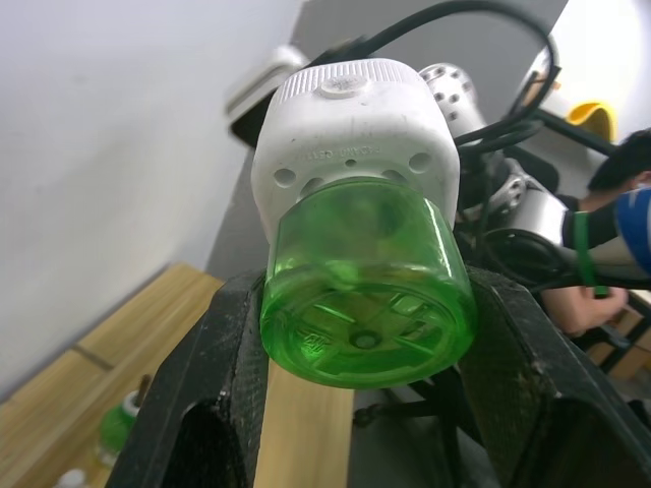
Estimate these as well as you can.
1. Straight-line distance, the spot at (84, 375) to the point at (351, 138)? Report lengths in cm. Roughly is fine.
37
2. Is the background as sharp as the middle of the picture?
No, it's blurrier.
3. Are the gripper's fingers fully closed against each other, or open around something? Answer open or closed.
Open
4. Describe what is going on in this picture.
Two dark gripper fingers hold an object with a clear green, cup-like part and a white plastic top. Below and to the left is a light wooden surface beside a pale wall. Robot arm parts, black cables and part of a person can be seen on the right.
